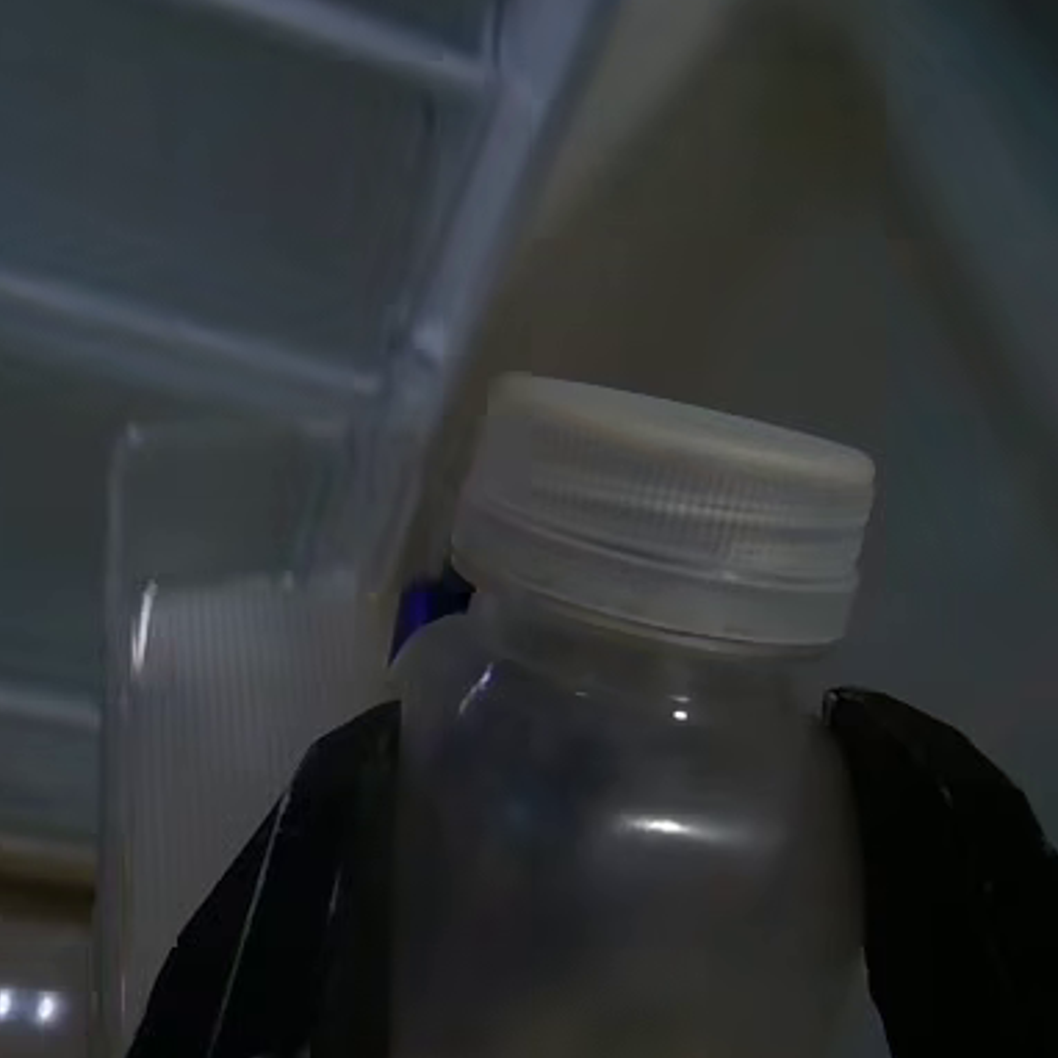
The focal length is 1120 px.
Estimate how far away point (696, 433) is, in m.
0.088
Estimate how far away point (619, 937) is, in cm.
9.4
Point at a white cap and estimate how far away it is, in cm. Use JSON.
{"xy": [652, 513], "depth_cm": 8.8}
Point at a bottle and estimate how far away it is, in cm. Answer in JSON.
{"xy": [627, 882], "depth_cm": 9.3}
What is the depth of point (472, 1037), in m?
0.097
